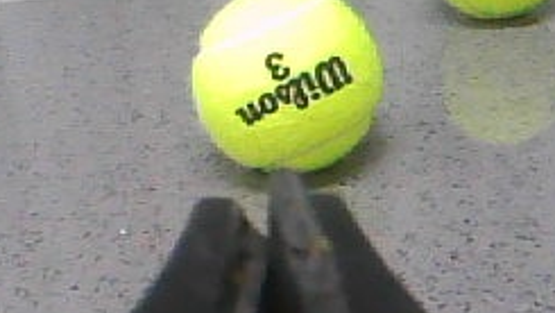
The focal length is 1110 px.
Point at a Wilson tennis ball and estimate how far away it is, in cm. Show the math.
Location: (284, 78)
Edges: (193, 77), (383, 77)
Apparent size = 383 - 193 = 190 px
True size ≈ 6.7 cm
Distance = focal length · true size / apparent size = 1110 · 6.7 / 190 = 39.1 cm
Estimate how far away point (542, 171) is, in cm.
38.3
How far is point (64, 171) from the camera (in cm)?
42.6
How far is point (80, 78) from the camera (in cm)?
52.9
